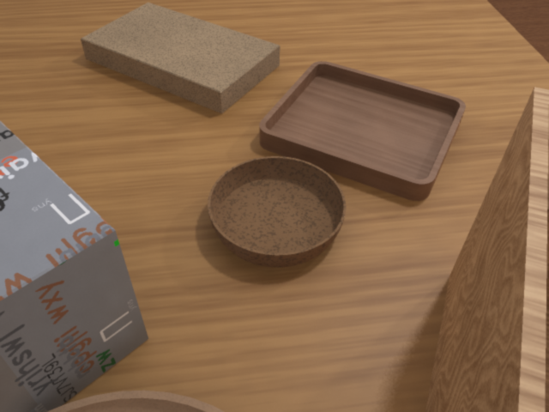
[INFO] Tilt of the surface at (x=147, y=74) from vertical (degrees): 0
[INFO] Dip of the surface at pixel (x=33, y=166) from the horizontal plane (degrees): 0
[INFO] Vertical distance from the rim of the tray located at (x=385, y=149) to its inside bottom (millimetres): 11
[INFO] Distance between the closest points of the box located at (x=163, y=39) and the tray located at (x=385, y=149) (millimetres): 34
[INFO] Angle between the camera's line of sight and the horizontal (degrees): 46
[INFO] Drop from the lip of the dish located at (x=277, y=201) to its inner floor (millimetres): 15
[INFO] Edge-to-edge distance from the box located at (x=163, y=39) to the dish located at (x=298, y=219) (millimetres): 78
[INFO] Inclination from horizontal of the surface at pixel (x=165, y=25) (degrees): 0
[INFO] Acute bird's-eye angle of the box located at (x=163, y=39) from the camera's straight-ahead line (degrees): 59
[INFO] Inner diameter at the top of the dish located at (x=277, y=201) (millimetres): 81
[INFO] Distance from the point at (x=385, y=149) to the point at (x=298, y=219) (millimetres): 94
